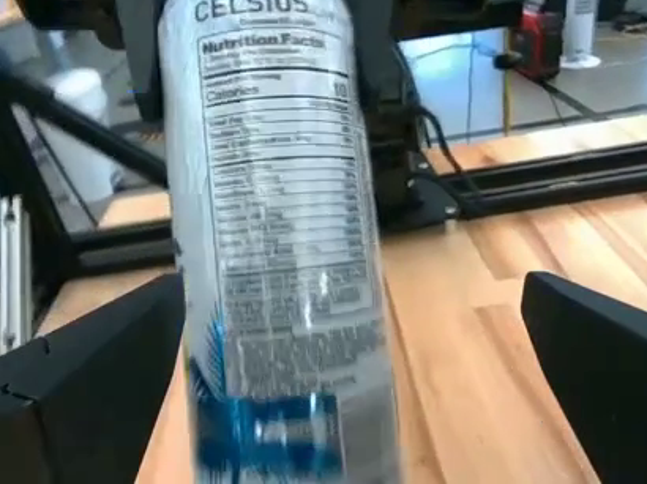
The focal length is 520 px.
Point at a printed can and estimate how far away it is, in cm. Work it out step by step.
Location: (269, 216)
Edges: (174, 237), (375, 219)
Apparent span = sqrt((375 - 174)**2 + (237 - 219)**2) = 202 px
True span ~ 5.3 cm
Depth = focal length * true span / apparent span = 520 * 5.3 / 202 = 13.6 cm
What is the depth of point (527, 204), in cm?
53.7
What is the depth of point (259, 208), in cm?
12.5
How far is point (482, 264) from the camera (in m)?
0.475
